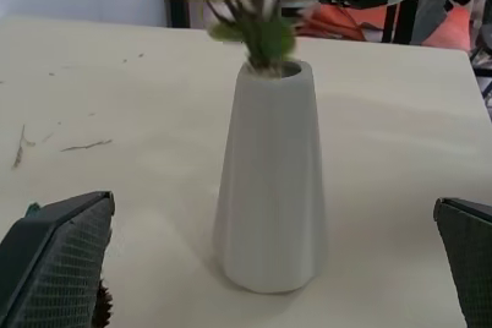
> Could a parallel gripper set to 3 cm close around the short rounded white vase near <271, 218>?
No
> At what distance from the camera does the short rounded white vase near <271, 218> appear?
Approximately 29.1 cm
